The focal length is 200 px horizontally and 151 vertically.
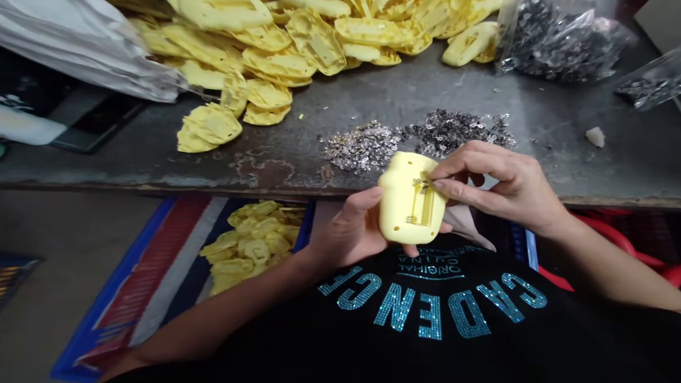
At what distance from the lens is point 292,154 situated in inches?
15.54

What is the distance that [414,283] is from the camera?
0.511 feet

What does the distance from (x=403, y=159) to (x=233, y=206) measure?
990 millimetres

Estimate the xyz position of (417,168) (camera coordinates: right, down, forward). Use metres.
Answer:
(0.068, -0.029, 0.173)

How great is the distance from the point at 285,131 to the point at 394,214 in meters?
0.338

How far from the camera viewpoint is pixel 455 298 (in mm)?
135

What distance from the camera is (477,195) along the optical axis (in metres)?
0.136

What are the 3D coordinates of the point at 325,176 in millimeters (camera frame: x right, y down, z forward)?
(-20, -32, 352)

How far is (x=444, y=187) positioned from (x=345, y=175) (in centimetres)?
20.2

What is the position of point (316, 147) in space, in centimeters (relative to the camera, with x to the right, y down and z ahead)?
(-3.7, -10.0, 38.1)

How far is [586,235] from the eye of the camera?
0.357 feet

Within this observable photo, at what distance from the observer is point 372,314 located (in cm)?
14.1

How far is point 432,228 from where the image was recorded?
15.7 cm

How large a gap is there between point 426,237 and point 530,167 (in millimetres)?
111

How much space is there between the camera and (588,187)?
181 millimetres

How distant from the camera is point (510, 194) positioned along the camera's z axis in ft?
0.387
